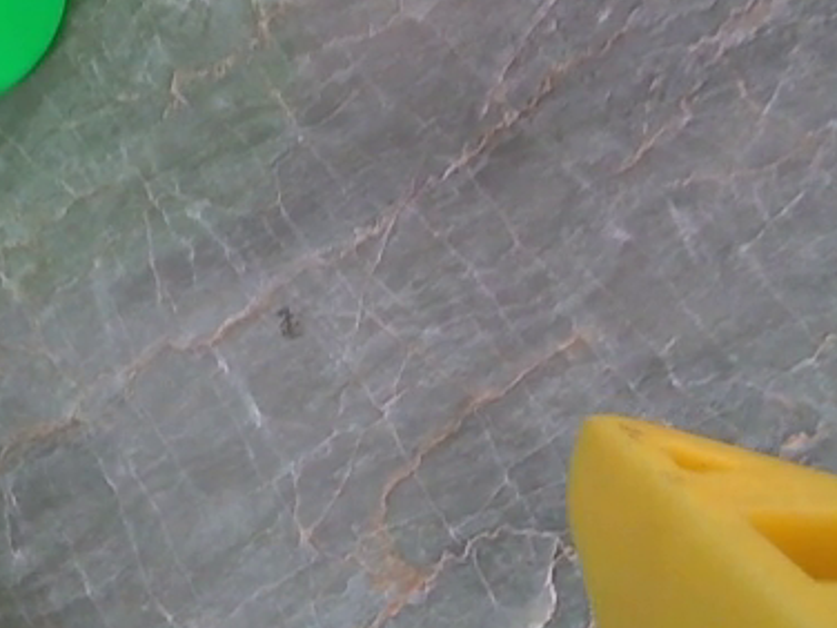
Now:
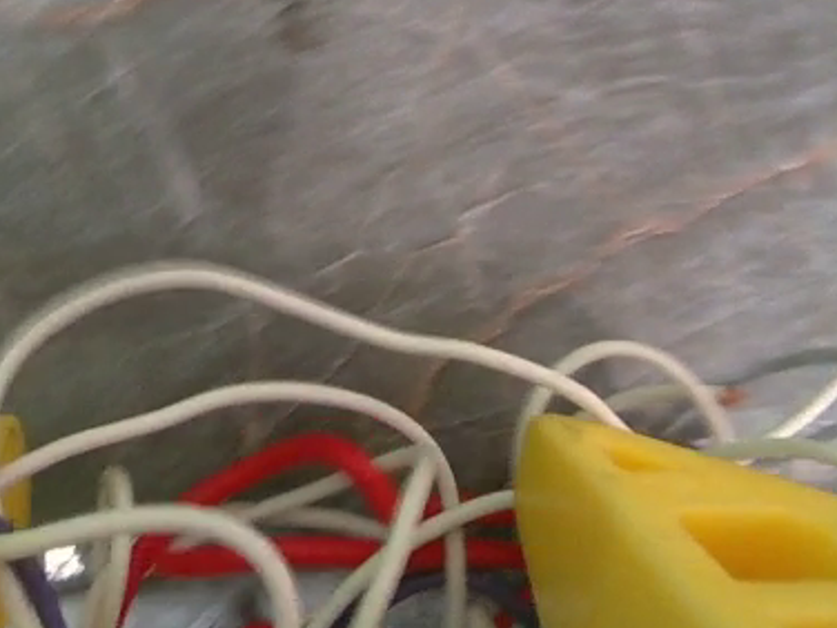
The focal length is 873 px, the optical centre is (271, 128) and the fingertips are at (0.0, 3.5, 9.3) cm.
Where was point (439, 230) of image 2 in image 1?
[374, 415]
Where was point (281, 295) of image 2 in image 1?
[305, 458]
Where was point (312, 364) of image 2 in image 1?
[325, 494]
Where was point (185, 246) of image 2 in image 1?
[259, 439]
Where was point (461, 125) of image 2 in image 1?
[374, 359]
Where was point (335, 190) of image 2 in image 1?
[320, 402]
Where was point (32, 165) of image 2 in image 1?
[193, 410]
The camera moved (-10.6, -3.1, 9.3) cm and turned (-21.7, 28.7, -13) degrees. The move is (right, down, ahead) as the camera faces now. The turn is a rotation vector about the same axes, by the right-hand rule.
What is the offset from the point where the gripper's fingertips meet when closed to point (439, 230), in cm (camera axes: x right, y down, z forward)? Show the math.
Same point in image 1: (374, 415)
Lens distortion: small
Corrected for the turn = (374, 415) rotated by (21.7, -28.7, 13) degrees = (-109, 43)
Shift in x = -109 - 439 = -548 px
Pixels from centre = -109 - 271 = -380 px
Depth = (focal length * move right - pixels from centre * move ahead) / shift = (873 * (-10.6) - (-380) * 9.3) / (-548) = (-9253.8 - (-3534)) / (-548) = -5719.8 / (-548) = 10.4 cm
Right of the camera = (x - centre x) * depth / focal length = (439 - 271) * 10.4 / 873 = 2.0 cm
Down from the camera = (y - centre y) * depth / focal length = (230 - 128) * 10.4 / 873 = 1.2 cm
Offset = (right, down, depth) - fingertips = (2.0, 1.2, 10.4) - (0.0, 3.5, 9.3) = (2.0, -2.3, 1.1) cm
Between the fingers? no
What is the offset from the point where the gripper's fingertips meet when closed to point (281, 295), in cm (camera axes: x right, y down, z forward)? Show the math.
Same point in image 1: (305, 458)
Lens distortion: small
Corrected for the turn = (305, 458) rotated by (21.7, -28.7, 13) degrees = (-196, 73)
Shift in x = -196 - 281 = -477 px
Pixels from centre = -196 - 271 = -467 px
Depth = (focal length * move right - pixels from centre * move ahead) / shift = (873 * (-10.6) - (-467) * 9.3) / (-477) = (-9253.8 - (-4343.1)) / (-477) = -4910.7 / (-477) = 10.3 cm
Right of the camera = (x - centre x) * depth / focal length = (281 - 271) * 10.3 / 873 = 0.1 cm
Down from the camera = (y - centre y) * depth / focal length = (295 - 128) * 10.3 / 873 = 2.0 cm
Offset = (right, down, depth) - fingertips = (0.1, 2.0, 10.3) - (0.0, 3.5, 9.3) = (0.1, -1.5, 1.0) cm
Between the fingers? no
